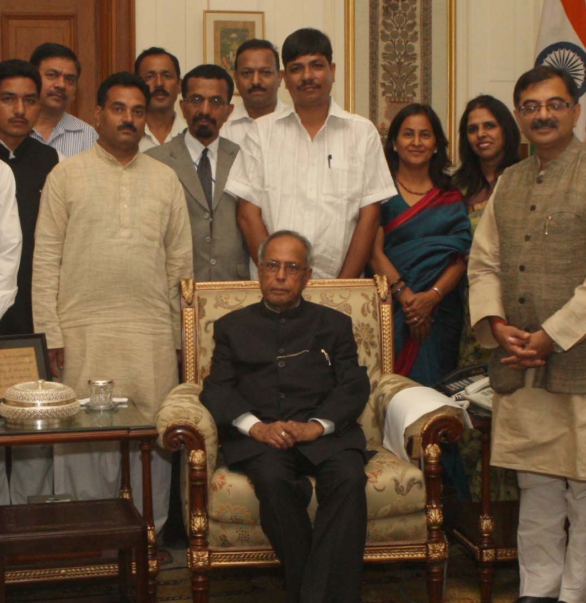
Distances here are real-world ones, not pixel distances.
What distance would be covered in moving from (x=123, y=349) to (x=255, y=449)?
0.73 m

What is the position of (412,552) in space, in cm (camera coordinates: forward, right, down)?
(323, 37, 78)

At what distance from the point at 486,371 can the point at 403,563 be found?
758 millimetres

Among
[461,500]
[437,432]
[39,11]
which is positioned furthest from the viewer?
[39,11]

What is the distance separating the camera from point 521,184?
10.7 ft

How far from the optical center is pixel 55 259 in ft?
12.1

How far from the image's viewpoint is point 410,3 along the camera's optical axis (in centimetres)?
593

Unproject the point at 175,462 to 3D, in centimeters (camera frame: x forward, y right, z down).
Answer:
(401, -46, 62)

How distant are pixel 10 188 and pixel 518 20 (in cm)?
358

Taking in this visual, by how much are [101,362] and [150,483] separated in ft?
2.04

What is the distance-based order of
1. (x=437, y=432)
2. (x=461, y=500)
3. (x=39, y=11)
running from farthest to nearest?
1. (x=39, y=11)
2. (x=461, y=500)
3. (x=437, y=432)

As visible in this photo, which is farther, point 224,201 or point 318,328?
point 224,201

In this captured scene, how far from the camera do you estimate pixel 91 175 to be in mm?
3682

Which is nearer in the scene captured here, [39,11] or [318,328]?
[318,328]

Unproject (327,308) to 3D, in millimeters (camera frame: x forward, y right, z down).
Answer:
(3505, 116, 24)

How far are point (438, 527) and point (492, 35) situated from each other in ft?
12.0

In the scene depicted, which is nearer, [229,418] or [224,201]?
[229,418]

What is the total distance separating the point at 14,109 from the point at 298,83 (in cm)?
108

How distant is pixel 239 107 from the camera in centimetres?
506

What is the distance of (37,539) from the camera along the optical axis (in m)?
2.77

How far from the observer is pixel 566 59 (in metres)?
5.81

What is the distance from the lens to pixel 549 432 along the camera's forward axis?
3175 mm

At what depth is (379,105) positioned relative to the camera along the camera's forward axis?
19.4ft
